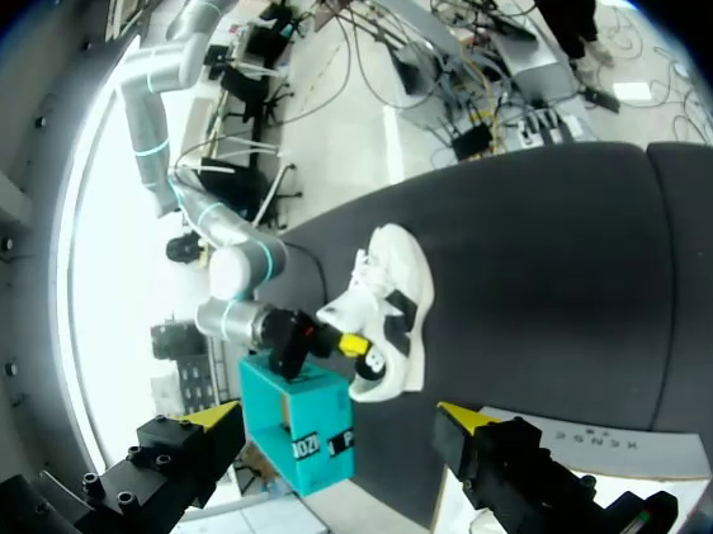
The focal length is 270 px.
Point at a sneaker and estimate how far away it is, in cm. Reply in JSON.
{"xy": [383, 306], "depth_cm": 40.1}
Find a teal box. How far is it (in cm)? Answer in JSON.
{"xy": [298, 419], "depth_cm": 51.3}
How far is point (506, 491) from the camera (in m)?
0.050
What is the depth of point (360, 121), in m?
1.588
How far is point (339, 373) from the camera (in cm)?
63.1
